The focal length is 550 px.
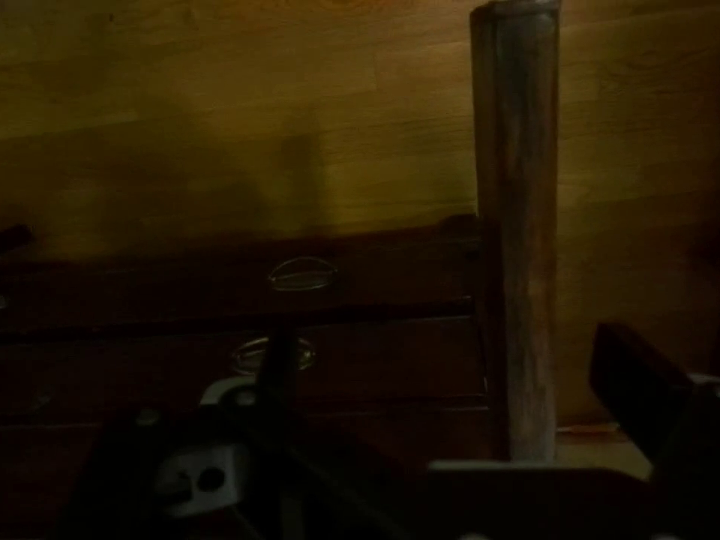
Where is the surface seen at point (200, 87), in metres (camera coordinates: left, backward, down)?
(0.273, -0.938, -0.312)

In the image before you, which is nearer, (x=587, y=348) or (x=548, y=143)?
(x=548, y=143)

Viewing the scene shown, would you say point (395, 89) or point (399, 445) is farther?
point (395, 89)

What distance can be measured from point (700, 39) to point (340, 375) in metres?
0.751

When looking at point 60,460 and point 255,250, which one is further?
point 255,250

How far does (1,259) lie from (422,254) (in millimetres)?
877

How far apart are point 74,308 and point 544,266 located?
30.06 inches

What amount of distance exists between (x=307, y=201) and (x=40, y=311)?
46.8 cm

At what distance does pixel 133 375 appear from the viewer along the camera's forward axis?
628 mm

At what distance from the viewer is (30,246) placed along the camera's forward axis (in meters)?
1.102

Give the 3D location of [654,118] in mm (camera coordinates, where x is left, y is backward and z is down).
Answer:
(-471, -894, -242)

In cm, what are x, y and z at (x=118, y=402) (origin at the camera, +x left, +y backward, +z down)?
(25.8, -58.3, 14.2)

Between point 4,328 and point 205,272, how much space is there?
282 mm

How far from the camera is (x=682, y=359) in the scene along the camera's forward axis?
106.8 cm

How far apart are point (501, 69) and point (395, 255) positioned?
65.7 centimetres

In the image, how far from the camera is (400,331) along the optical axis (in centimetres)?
64.3

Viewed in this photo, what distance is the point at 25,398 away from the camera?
23.98 inches

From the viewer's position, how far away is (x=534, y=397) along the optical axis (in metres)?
0.223

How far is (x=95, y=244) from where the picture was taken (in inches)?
42.76

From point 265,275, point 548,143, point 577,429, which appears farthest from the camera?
point 577,429

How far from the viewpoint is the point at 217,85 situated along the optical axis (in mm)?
934

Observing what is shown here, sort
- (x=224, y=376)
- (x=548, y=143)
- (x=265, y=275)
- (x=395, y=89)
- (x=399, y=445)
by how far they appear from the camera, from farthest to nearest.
1. (x=395, y=89)
2. (x=265, y=275)
3. (x=224, y=376)
4. (x=399, y=445)
5. (x=548, y=143)

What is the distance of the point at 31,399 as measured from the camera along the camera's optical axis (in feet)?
1.994
